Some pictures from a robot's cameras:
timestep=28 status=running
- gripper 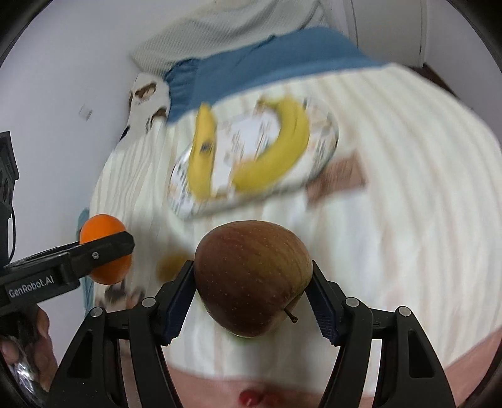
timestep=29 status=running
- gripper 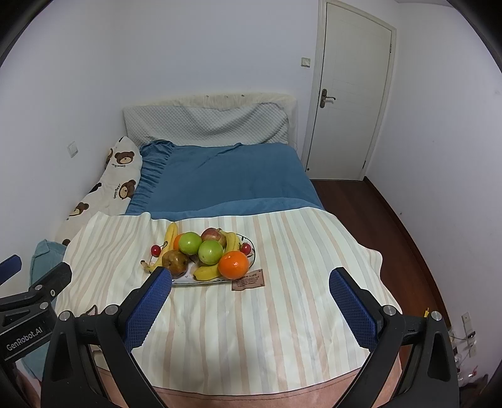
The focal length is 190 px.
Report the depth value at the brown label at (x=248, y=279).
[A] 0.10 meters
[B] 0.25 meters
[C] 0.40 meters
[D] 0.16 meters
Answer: C
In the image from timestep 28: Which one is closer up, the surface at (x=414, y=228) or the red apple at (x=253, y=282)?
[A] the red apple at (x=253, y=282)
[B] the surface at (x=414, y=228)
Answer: A
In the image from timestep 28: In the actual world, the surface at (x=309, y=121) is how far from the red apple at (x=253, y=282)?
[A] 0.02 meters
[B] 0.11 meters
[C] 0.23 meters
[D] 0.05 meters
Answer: C
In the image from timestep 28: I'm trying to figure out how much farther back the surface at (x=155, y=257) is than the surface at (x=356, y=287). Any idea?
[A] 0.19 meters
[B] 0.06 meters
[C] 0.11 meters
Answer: C
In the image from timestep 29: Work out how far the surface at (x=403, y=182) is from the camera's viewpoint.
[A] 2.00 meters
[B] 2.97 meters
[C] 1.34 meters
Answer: C
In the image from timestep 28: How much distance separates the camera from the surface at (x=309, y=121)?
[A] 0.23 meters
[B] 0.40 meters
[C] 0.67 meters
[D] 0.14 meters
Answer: A
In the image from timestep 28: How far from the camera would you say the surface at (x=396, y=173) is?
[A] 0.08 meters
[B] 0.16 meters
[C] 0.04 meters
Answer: B
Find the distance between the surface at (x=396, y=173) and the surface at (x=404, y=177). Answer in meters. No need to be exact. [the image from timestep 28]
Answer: 0.01 meters
